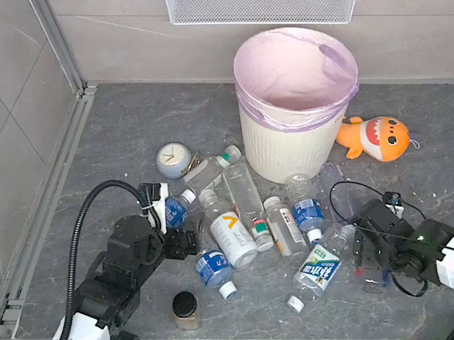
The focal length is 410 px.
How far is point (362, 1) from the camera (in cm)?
104.9
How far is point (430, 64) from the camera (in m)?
1.221
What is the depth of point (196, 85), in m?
1.228
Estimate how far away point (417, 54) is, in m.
1.180
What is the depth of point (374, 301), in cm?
83.7
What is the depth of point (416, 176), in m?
1.030
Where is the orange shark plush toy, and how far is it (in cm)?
(383, 139), 99.5 cm
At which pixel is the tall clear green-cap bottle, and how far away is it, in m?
(238, 179), 1.014 m
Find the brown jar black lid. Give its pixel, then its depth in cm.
(184, 304), 74.1 cm
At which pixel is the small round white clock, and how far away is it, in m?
(172, 157), 1.008 m
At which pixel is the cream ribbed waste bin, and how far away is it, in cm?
(272, 152), 90.0 cm
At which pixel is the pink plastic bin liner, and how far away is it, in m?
(288, 79), 1.029 m
